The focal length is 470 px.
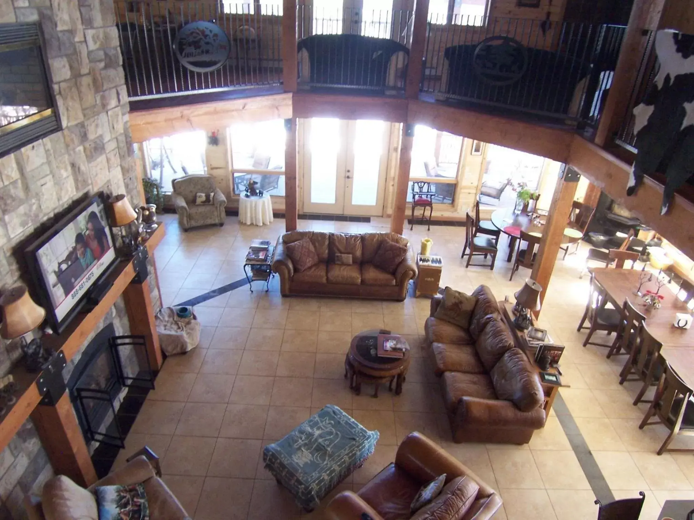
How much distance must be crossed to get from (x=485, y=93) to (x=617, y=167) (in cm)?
281

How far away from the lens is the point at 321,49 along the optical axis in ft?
23.8

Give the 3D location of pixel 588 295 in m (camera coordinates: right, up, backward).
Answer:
(4.13, -0.61, -7.96)

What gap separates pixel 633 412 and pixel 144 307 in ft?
19.7

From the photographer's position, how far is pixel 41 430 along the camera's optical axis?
12.0ft

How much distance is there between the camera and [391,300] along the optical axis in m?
7.48

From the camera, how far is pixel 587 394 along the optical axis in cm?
593

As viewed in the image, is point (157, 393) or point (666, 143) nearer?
point (666, 143)

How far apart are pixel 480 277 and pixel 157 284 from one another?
539cm

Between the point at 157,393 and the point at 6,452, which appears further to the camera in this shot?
the point at 157,393

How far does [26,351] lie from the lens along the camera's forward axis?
3213 mm

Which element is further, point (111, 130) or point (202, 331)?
point (202, 331)

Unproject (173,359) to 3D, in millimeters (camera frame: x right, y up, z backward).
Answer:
(-2257, -1297, -6043)

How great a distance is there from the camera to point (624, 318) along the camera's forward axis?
618 cm

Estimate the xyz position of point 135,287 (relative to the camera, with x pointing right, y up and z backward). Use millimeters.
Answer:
(-2363, -304, -5184)

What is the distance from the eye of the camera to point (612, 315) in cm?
668

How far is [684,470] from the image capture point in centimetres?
497

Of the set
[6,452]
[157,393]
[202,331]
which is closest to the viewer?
[6,452]

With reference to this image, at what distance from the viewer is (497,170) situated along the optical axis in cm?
1152

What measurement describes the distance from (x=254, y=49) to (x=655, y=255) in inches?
315

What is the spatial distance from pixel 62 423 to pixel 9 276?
128cm

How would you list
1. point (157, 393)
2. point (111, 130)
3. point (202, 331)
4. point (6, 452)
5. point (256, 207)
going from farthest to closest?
point (256, 207)
point (202, 331)
point (157, 393)
point (111, 130)
point (6, 452)

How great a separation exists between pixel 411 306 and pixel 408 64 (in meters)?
3.74
